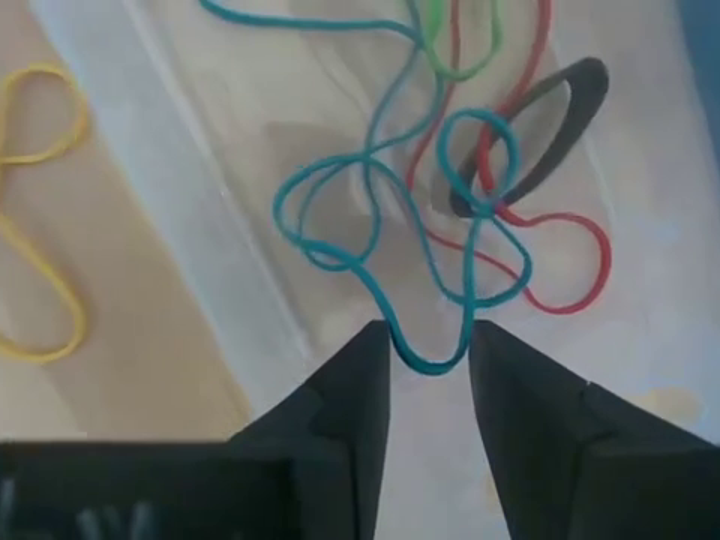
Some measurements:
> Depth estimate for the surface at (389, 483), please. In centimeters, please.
approx. 17.7 cm
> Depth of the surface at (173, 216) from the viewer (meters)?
approx. 0.151 m
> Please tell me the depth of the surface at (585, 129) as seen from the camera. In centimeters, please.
approx. 16.7 cm
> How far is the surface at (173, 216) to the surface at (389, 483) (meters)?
approx. 0.119 m
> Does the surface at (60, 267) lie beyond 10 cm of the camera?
yes
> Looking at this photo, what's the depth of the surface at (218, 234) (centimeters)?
approx. 15.4 cm
